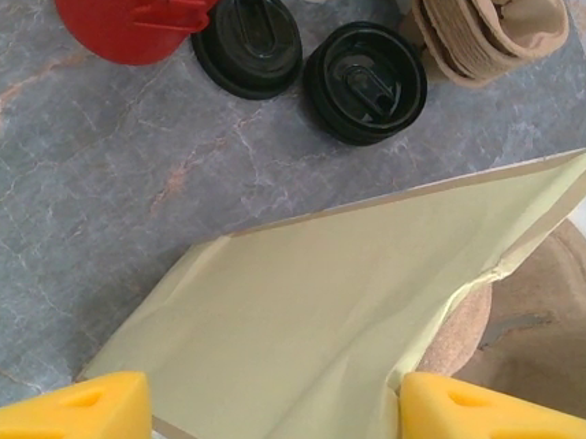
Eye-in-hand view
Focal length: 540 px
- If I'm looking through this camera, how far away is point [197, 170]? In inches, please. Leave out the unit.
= 14.3
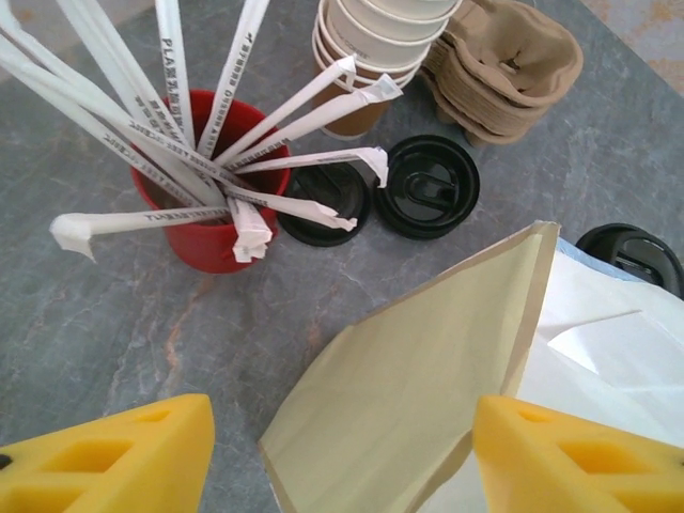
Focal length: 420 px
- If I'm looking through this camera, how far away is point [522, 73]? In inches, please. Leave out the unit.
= 15.8
